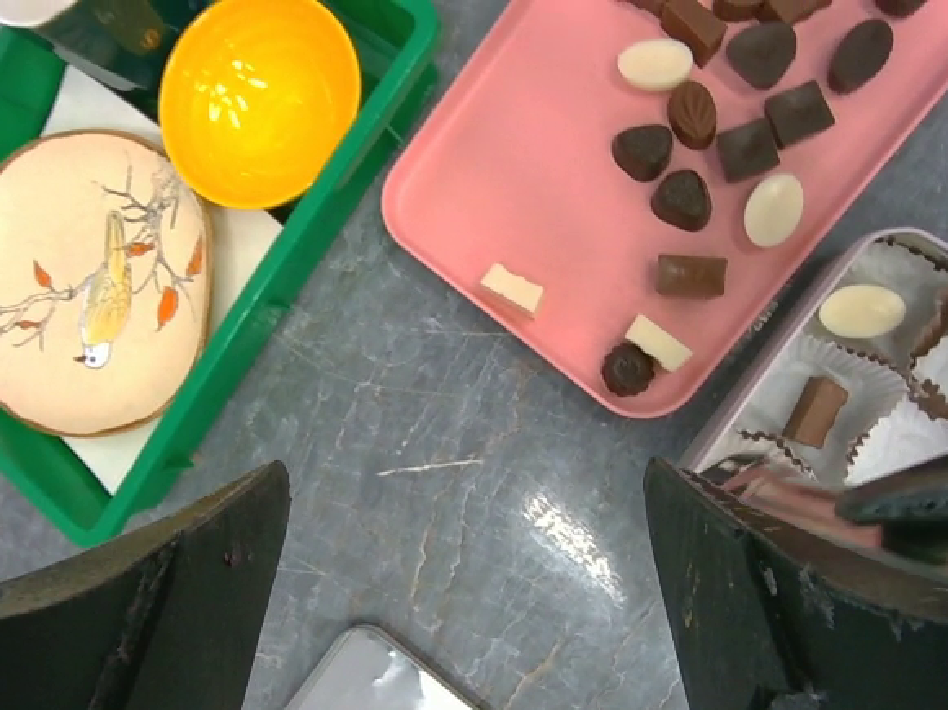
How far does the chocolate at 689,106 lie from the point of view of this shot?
The estimated depth of the chocolate at 689,106 from the camera is 13.7 in.
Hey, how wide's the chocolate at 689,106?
A gripper closing on the chocolate at 689,106 needs an opening of about 1.0 in.
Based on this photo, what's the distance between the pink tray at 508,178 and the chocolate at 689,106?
The Euclidean distance from the pink tray at 508,178 to the chocolate at 689,106 measures 4.2 in.
